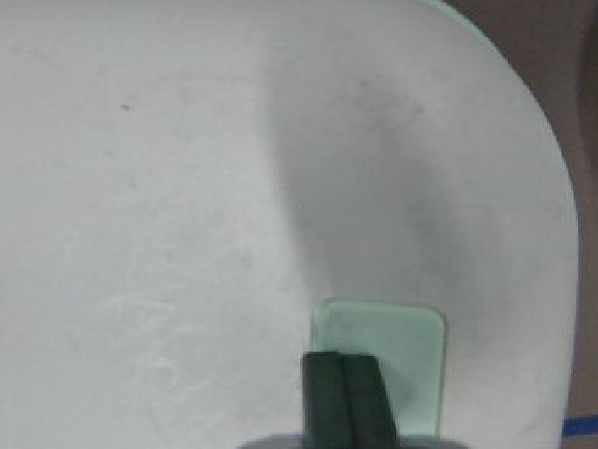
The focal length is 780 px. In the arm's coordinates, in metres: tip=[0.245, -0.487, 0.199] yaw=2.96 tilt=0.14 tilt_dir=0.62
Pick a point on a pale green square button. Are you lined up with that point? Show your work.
Pale green square button: pixel (409, 349)
Spot straight below the gripper: (353, 163)
Offset right in the picture ~ 0.013 m
Offset up in the picture ~ 0.010 m (as if seen from straight overhead; perspective puts the point's pixel below the landing spot)
Picture right, in the arm's axes = (cos(yaw), sin(yaw)) = (cos(2.96), sin(2.96)) = (-0.984, 0.181)
Picture up, in the arm's axes = (-sin(yaw), cos(yaw)) = (-0.181, -0.984)
Move = offset right * picture right + offset up * picture up = 0.013 * (-0.984, 0.181) + 0.010 * (-0.181, -0.984) = (-0.015, -0.007) m
Goal = tip + move = (0.245, -0.487) + (-0.015, -0.007) = (0.230, -0.494) m
Length of the move = sqrt((-0.015)**2 + (-0.007)**2) = 0.017 m
Lined up (within 0.02 m)? 0.017 < 0.02, so yes
